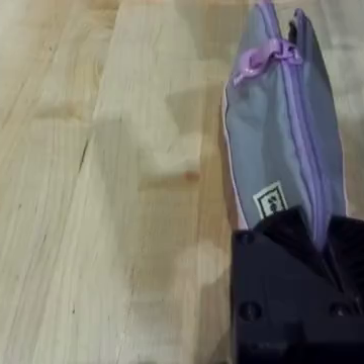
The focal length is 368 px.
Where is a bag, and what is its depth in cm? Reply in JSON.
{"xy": [284, 143], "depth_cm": 20.4}
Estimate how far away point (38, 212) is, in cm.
25.9
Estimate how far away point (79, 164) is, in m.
0.282
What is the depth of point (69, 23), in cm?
35.5
